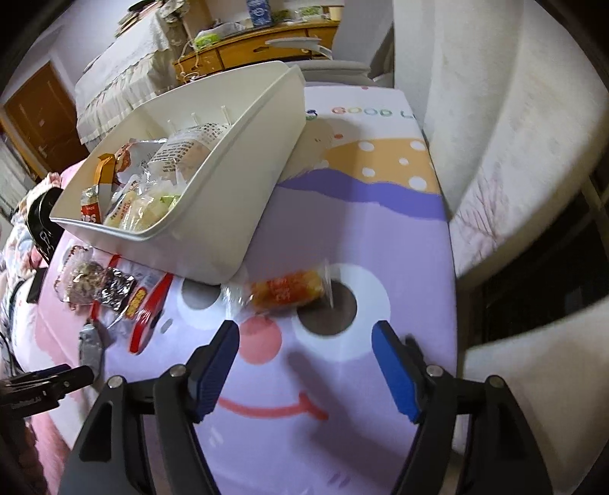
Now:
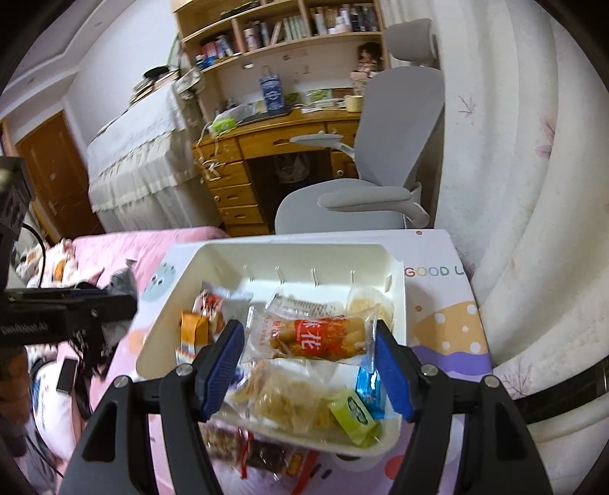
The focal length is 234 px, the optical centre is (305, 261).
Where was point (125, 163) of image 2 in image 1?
[110, 90]
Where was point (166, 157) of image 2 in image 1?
[148, 76]
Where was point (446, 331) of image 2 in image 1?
[373, 160]
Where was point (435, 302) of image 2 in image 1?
[363, 133]
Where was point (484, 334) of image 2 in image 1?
[434, 174]
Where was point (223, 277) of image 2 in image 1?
[153, 137]
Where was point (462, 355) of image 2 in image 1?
[394, 187]
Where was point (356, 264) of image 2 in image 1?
[262, 91]
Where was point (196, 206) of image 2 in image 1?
hidden
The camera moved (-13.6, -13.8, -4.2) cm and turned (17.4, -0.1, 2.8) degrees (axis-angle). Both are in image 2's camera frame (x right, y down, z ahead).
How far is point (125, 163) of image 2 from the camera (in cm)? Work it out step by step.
Same point in image 1: (110, 90)
Lens distortion: too large to triangulate
Depth ≈ 129.0 cm
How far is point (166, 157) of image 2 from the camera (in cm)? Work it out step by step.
Same point in image 1: (148, 76)
Lens distortion: too large to triangulate
Depth ≈ 116.4 cm
